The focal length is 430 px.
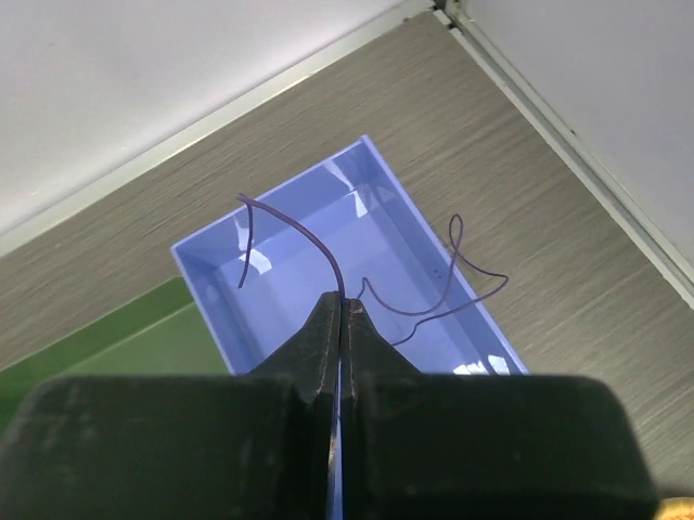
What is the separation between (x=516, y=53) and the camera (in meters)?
0.42

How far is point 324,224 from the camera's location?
0.37 meters

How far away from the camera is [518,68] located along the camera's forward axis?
42.6 cm

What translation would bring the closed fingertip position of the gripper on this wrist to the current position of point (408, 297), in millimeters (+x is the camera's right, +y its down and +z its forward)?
(52, 13, 201)

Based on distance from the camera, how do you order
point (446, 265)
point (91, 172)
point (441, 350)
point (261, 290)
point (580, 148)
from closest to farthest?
point (446, 265) < point (441, 350) < point (261, 290) < point (580, 148) < point (91, 172)

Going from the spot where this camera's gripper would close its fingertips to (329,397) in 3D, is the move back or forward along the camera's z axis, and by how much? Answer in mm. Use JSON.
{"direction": "back", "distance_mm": 81}

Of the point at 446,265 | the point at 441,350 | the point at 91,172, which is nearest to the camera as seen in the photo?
the point at 446,265

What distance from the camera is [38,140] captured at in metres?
0.37

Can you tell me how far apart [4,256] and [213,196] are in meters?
0.21

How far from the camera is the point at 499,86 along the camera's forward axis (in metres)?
0.40

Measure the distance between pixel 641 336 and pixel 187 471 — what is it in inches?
15.22

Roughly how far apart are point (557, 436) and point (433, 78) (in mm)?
429

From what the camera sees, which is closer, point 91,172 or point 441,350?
point 441,350

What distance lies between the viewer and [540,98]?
0.41 m

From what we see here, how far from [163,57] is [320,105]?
0.475 ft

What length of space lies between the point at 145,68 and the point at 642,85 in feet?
1.33

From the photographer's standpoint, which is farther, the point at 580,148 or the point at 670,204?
the point at 580,148

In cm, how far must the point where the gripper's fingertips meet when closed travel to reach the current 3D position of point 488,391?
11.7

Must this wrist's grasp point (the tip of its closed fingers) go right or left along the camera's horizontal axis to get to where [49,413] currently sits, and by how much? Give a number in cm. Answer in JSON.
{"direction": "left", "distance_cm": 2.0}

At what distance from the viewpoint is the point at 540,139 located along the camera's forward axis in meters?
0.38

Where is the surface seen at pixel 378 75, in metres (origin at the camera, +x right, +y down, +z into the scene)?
(0.030, -0.182, 0.418)

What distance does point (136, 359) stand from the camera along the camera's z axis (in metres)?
0.36

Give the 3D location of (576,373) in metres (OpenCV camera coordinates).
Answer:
(0.176, 0.088, 0.326)

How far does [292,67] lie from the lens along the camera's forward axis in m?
0.44

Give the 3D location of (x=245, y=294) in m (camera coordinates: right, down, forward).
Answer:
(-0.088, 0.030, 0.364)

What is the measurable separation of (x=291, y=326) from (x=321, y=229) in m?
0.09
